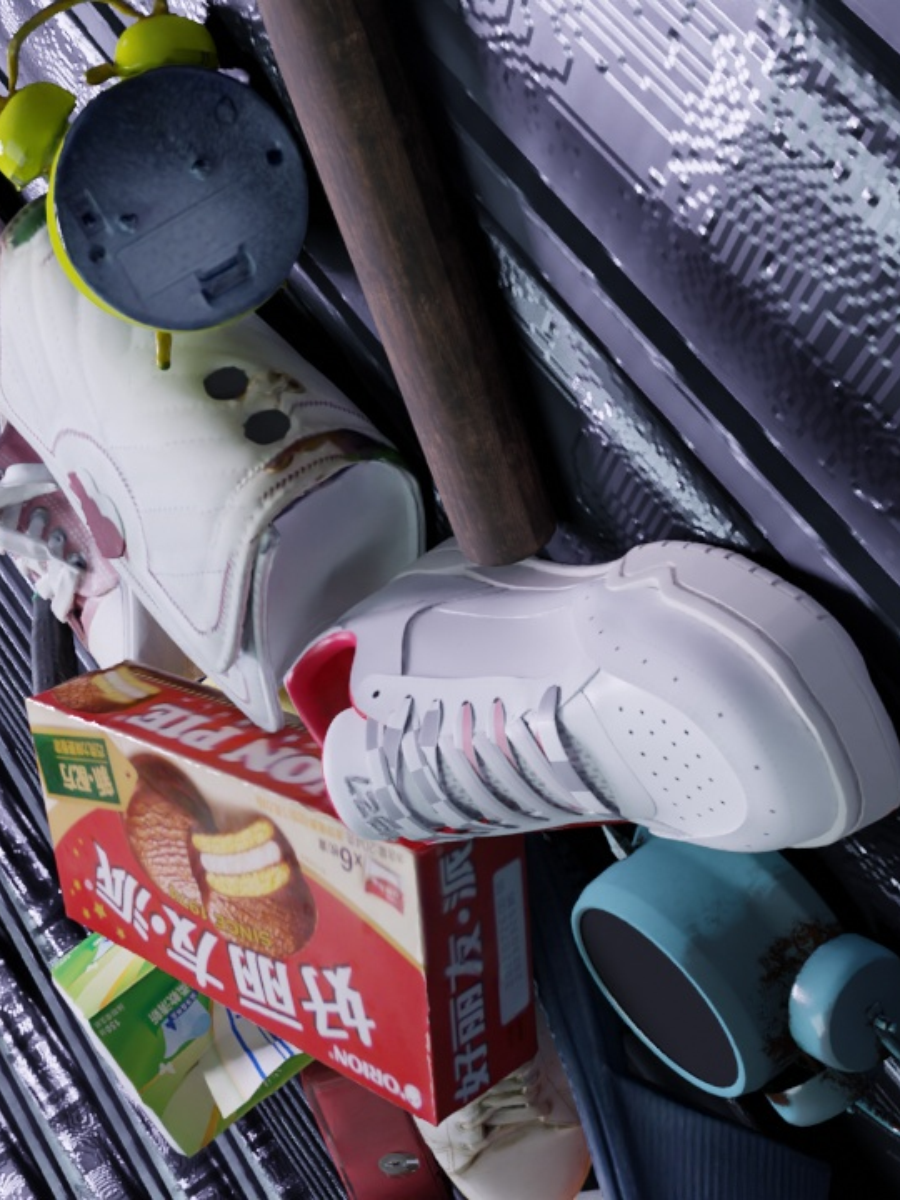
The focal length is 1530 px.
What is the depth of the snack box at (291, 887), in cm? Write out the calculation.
Opposite edges: (37, 765), (535, 1010)
Physical size ≈ 22.5 cm
Apparent size = √((535 − 37)² + (1010 − 765)²) = 555 px
Distance = focal length × physical size / apparent size = 1530 × 22.5 / 555 = 62.0 cm
